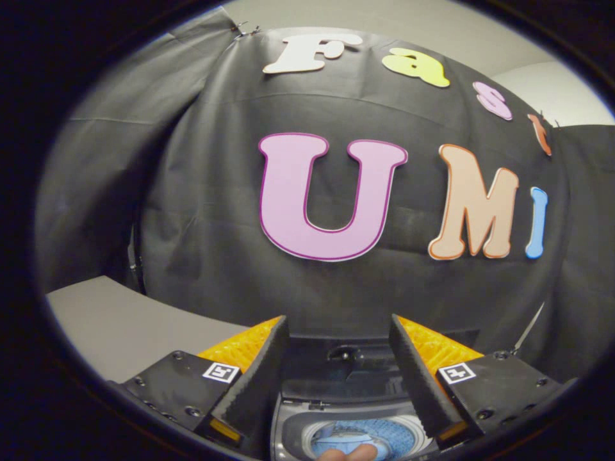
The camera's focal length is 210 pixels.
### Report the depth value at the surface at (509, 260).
0.38 m

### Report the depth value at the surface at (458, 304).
0.41 m

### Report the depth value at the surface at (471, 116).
0.36 m

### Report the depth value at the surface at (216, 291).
0.47 m

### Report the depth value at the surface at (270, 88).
0.40 m

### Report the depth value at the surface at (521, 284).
0.38 m

